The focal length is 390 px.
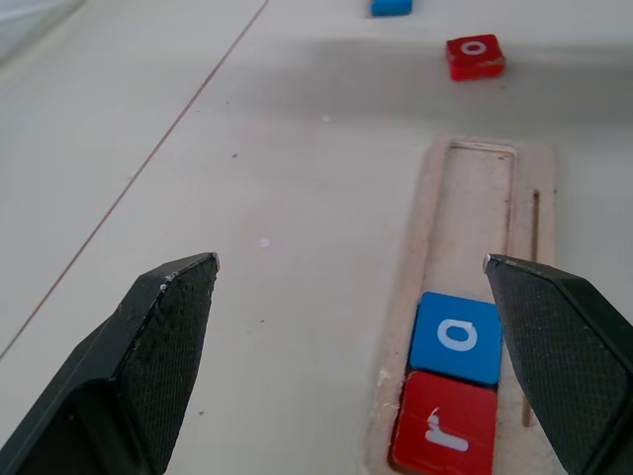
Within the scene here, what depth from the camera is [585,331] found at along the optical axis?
2.59 inches

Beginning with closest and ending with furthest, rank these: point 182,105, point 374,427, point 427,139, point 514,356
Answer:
point 514,356 < point 374,427 < point 427,139 < point 182,105

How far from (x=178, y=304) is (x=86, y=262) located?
15.6 centimetres

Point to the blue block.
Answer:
(392, 7)

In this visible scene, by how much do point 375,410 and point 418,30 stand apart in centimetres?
25.6

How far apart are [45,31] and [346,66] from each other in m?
0.287

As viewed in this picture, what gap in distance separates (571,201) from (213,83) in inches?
9.13

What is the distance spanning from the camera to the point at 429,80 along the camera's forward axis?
9.60 inches

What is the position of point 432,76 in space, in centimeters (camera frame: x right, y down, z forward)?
(7.4, -10.3, 24.5)

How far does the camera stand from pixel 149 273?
81mm

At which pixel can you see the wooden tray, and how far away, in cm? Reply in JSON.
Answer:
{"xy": [436, 228], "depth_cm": 18.3}

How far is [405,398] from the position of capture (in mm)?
138

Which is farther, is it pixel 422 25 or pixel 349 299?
pixel 422 25

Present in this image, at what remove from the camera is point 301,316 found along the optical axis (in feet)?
0.556

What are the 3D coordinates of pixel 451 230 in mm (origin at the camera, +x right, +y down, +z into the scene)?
(63, -4, 181)

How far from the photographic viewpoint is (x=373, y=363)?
15.4cm

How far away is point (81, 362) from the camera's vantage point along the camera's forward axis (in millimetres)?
60

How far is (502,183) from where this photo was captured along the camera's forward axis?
19.1cm

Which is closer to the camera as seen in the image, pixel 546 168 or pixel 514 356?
pixel 514 356
